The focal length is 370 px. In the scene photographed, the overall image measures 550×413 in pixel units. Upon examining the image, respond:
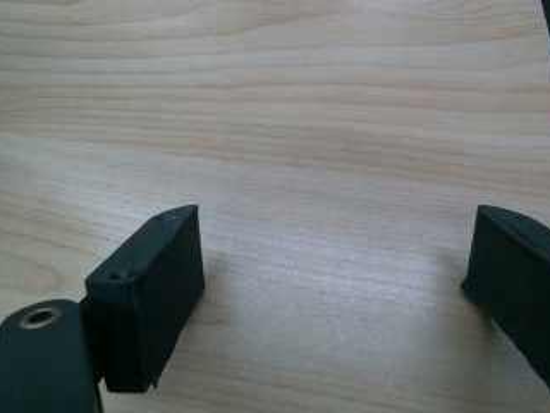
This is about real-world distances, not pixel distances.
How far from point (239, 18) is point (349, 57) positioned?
5.3 centimetres

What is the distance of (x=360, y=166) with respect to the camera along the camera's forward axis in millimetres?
122

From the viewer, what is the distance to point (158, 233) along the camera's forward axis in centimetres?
7.7

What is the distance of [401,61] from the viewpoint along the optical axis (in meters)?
0.145

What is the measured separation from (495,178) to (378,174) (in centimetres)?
3.8

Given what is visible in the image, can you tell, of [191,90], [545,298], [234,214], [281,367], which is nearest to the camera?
[545,298]

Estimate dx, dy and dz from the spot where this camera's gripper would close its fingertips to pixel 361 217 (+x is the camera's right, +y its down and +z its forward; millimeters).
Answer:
(9, -3, 2)

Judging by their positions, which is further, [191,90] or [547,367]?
[191,90]

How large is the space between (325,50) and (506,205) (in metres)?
0.091

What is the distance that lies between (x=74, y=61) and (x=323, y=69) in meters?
0.100

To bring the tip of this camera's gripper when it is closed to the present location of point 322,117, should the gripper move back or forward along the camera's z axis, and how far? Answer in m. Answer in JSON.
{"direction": "forward", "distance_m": 0.022}

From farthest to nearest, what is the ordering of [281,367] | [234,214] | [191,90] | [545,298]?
[191,90], [234,214], [281,367], [545,298]

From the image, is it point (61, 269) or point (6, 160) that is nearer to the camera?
point (61, 269)

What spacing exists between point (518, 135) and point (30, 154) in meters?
0.169

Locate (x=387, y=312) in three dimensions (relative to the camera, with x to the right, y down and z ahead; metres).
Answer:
(0.031, 0.029, 0.099)

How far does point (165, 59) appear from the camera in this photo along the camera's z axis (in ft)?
0.504

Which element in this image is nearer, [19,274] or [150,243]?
[150,243]

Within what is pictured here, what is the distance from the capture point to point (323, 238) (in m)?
0.111

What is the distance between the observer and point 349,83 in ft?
0.462

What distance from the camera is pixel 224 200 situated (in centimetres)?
12.0

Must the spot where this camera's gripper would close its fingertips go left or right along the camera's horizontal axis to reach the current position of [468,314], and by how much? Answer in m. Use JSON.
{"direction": "right", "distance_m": 0.034}

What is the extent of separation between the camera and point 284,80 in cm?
14.4

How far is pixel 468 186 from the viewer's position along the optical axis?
0.115 metres

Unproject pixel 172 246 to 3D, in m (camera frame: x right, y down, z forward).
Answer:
(-0.020, 0.008, 0.076)

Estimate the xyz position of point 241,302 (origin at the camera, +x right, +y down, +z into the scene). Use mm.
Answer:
(-9, 26, 104)

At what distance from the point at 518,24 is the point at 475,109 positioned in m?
0.057

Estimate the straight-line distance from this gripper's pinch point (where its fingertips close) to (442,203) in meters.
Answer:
0.035
